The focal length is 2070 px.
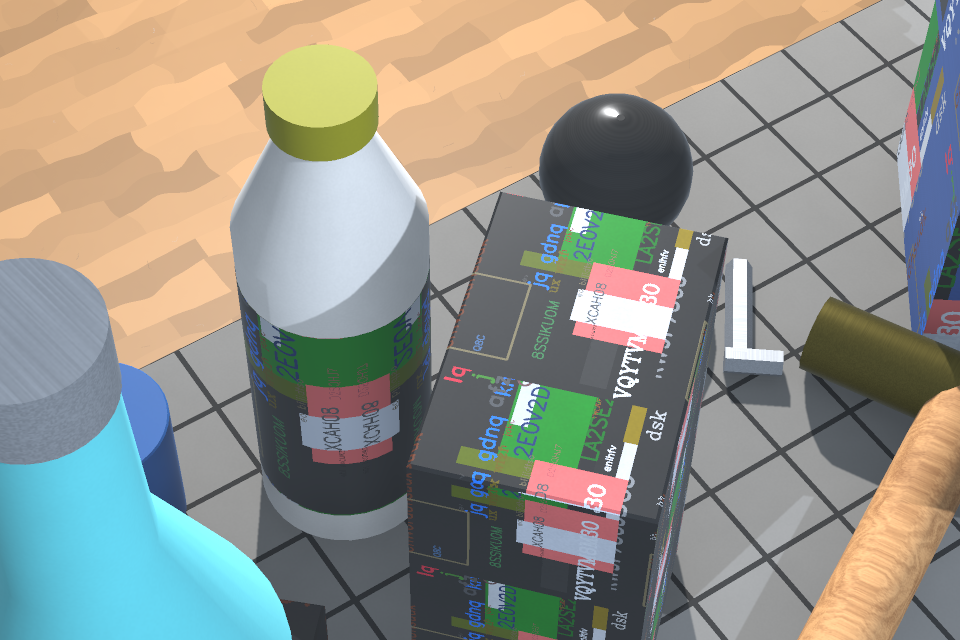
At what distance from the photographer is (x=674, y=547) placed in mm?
629

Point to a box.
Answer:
(562, 429)

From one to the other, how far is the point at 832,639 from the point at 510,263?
168 mm

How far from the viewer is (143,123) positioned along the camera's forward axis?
1605mm

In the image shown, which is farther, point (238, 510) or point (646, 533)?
point (238, 510)

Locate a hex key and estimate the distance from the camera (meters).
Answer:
(742, 326), 0.706 meters

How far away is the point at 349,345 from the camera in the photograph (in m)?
0.581

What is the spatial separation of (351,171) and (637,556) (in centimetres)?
13.0

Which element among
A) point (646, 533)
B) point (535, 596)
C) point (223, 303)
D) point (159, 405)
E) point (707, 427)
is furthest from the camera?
point (223, 303)

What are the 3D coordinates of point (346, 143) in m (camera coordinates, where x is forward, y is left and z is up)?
(0.536, 0.035, 0.046)

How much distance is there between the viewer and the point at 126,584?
37.7cm

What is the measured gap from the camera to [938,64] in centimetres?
69.2

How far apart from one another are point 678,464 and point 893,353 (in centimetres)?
17.6

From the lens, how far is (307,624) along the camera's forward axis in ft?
2.006

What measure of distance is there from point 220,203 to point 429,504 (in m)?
1.077

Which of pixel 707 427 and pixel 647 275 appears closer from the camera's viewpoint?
pixel 647 275

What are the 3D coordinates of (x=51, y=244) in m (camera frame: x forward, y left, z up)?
(1.529, 0.317, 0.056)

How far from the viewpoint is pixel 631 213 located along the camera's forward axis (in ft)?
2.306

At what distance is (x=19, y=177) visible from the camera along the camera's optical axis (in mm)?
1569
